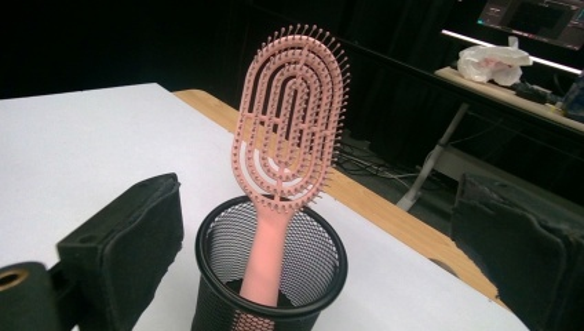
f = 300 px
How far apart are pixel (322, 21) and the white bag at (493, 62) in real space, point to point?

0.931 m

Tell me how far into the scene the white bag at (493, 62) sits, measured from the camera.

1.073 m

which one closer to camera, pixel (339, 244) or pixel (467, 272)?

pixel (339, 244)

